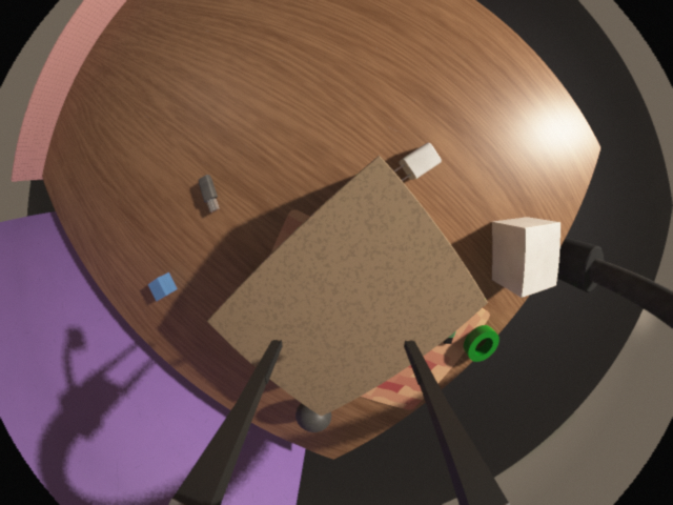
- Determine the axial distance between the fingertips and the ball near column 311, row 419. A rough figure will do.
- about 3 inches
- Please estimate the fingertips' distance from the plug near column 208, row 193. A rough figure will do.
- about 9 inches
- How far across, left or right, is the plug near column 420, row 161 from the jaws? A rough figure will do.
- right by 3 inches
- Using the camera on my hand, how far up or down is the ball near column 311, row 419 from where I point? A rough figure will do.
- down by 8 inches
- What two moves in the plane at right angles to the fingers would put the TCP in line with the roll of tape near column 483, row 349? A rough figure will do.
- right by 9 inches / down by 5 inches
